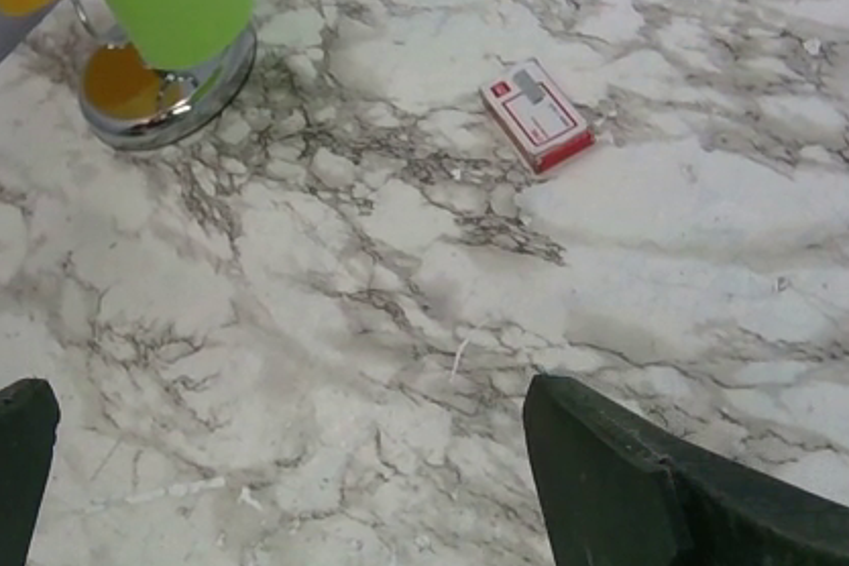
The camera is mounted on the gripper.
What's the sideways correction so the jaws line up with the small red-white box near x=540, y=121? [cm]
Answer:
Right by 13.4cm
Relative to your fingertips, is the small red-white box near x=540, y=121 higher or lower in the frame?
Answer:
Higher
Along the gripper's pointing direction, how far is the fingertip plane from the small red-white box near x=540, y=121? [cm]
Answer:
28.5cm
